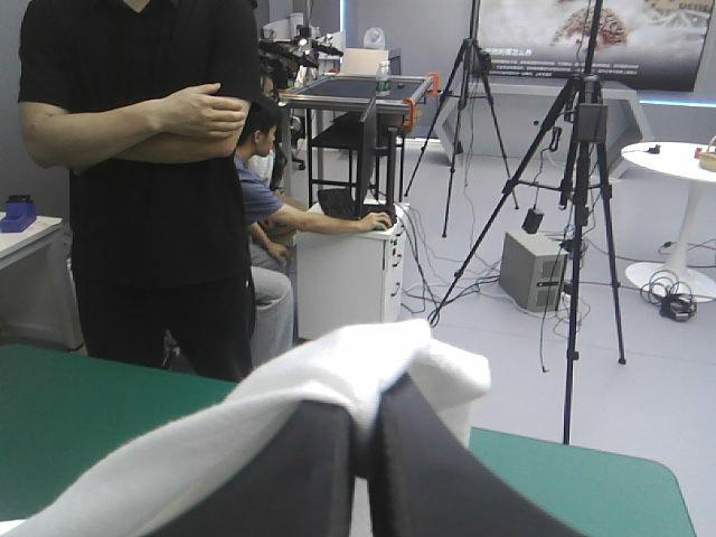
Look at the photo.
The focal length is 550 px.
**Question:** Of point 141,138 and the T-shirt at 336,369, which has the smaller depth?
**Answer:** the T-shirt at 336,369

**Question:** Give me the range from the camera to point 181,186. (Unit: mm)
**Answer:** 1130 mm

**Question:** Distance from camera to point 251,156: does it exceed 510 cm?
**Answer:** no

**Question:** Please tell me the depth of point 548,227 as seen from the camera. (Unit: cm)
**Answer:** 345.5 cm

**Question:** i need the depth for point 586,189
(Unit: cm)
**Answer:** 173.0 cm

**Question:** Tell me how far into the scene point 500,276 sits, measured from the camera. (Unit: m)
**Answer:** 3.032 m

